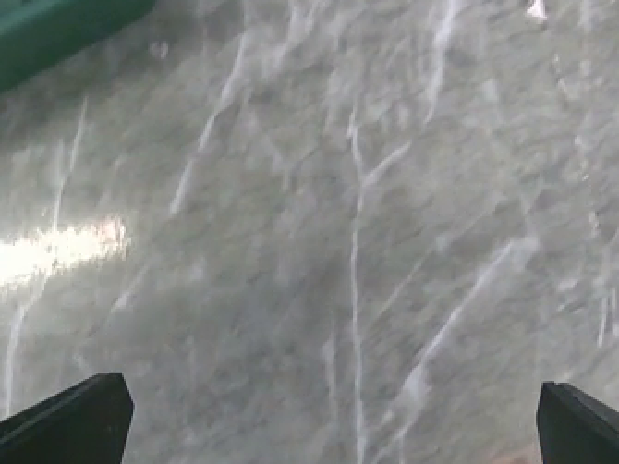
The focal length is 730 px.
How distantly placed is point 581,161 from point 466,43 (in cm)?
8.0

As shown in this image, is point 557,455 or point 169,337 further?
point 169,337

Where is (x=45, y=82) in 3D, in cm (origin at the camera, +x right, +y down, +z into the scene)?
(-10.2, -5.8, 29.6)

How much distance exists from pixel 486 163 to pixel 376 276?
0.076m

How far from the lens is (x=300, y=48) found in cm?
32.1

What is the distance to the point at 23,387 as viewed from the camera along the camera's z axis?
0.937 ft

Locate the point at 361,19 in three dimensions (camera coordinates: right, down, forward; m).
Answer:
(0.023, -0.093, 0.328)

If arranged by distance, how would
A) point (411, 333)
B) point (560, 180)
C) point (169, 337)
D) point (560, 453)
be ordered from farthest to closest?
point (560, 180) → point (411, 333) → point (169, 337) → point (560, 453)

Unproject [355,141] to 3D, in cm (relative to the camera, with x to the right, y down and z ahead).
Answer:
(2.1, -3.9, 32.4)

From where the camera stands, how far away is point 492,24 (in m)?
0.344

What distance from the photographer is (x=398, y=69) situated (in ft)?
1.085

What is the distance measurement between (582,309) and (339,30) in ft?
0.575

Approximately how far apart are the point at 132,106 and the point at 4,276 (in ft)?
0.274

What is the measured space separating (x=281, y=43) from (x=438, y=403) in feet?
0.570

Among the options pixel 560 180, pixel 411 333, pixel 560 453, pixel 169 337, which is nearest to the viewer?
pixel 560 453

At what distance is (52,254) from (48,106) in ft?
0.189

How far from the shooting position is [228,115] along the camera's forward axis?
0.312m

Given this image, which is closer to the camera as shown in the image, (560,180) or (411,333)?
(411,333)

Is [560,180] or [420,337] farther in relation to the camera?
[560,180]

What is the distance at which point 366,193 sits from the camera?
32.4 cm

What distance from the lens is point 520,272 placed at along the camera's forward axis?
33.9cm

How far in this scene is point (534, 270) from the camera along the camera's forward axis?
1.118 ft

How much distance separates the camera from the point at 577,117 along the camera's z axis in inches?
13.83
